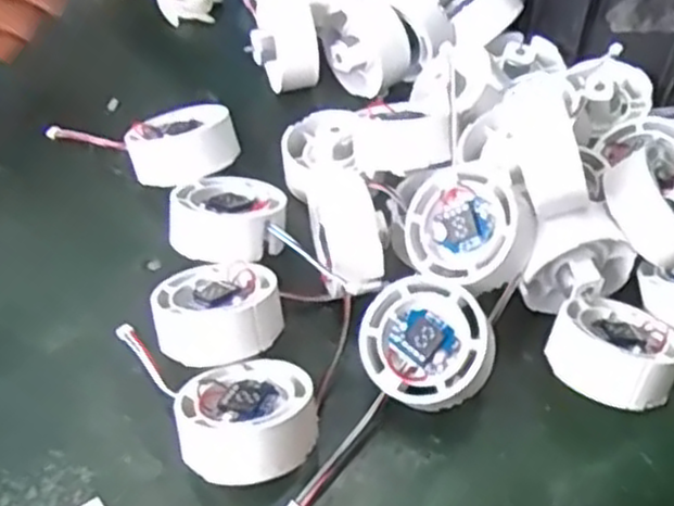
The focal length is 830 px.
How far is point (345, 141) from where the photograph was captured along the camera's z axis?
1.403ft

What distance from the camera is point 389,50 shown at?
466 millimetres

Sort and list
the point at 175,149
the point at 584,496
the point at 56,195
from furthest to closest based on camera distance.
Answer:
the point at 56,195
the point at 175,149
the point at 584,496

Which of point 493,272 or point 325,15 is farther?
point 325,15

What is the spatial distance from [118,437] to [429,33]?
0.276 meters

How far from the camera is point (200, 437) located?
31.6cm

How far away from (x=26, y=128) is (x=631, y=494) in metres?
0.365

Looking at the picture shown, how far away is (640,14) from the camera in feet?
1.451

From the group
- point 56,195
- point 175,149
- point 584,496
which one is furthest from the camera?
point 56,195

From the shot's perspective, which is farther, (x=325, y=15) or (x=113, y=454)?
(x=325, y=15)

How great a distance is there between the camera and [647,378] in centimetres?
33.1

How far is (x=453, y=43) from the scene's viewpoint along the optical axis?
48.3 centimetres

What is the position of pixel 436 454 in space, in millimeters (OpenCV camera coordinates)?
(43, 86, 350)

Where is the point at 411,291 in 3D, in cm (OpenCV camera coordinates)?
(3.3, 1.7, 35.9)

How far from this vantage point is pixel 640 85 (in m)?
0.467

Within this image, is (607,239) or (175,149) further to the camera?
(175,149)

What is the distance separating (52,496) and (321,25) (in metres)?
0.295

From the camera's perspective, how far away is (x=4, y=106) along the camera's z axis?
18.25 inches

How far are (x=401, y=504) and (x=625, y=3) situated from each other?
11.61 inches

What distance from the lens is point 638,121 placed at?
429 millimetres

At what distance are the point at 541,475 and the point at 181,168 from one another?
22.5 cm

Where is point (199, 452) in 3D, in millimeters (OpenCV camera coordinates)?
(-52, 76, 317)

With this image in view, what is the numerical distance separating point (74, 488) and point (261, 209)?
0.481ft
